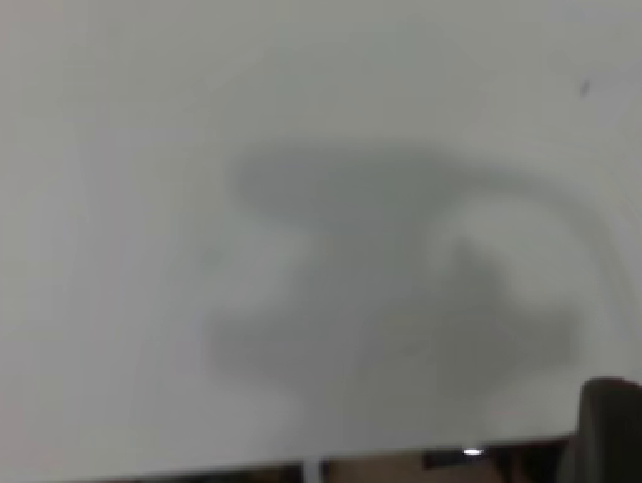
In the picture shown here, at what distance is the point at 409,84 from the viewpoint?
45.7cm

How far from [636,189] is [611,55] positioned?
0.200 feet

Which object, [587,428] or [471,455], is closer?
[587,428]

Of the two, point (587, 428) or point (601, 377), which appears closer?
point (587, 428)

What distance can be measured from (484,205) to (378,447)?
122 millimetres

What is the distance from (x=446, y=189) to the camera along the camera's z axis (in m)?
0.459

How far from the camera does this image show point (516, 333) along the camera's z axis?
0.461m

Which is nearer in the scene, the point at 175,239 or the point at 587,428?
the point at 587,428

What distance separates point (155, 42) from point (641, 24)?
218mm

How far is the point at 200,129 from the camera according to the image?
46.9 centimetres

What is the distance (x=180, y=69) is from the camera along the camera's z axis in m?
0.467

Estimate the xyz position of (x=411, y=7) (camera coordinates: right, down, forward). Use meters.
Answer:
(0.041, -0.105, 0.455)

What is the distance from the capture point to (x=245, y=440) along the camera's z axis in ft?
1.570

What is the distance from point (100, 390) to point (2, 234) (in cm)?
8.5

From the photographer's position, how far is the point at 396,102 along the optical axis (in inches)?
18.06

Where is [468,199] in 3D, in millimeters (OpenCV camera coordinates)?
(67, -19, 459)

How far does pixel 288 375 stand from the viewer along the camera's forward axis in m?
0.474

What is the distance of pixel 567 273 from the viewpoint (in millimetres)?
457

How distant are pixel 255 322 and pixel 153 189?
0.252 feet

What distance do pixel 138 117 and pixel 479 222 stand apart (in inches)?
6.40

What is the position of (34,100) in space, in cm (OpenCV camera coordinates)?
(-13.0, -6.4, 47.5)
